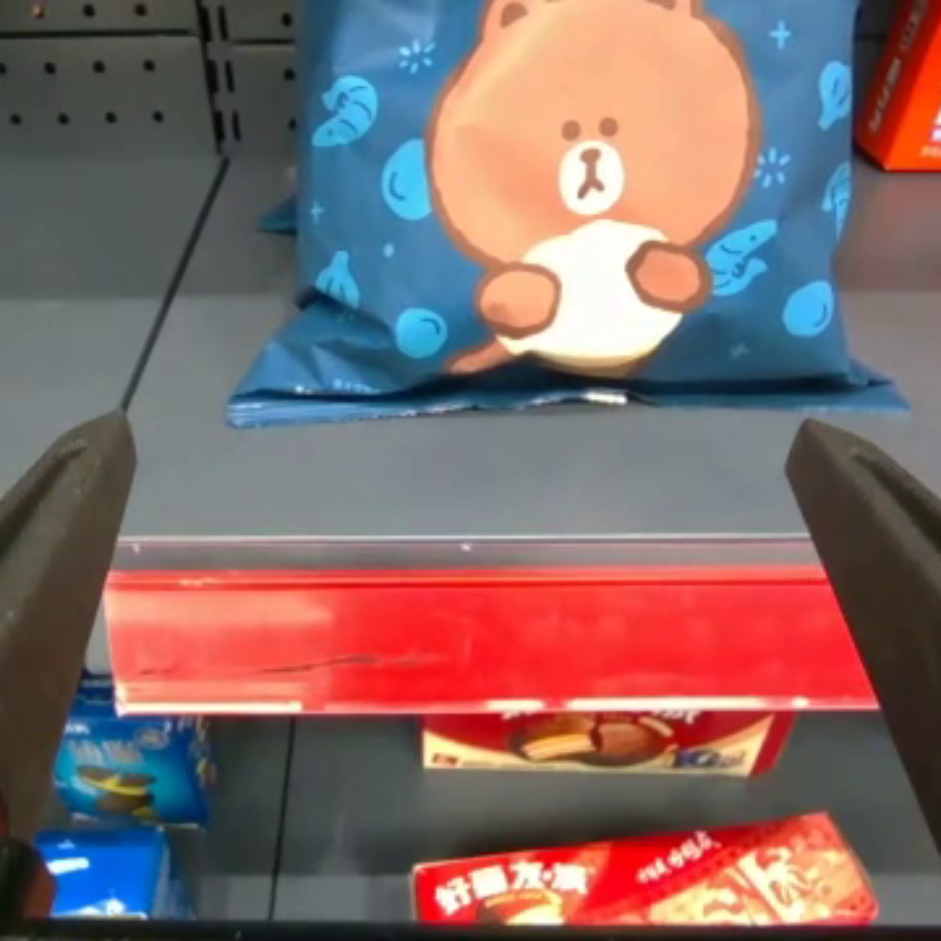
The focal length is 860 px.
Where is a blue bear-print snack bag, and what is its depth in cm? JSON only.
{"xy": [576, 197], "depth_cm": 26.1}
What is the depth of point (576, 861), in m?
0.48
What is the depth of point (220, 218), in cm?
39.9
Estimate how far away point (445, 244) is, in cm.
25.8
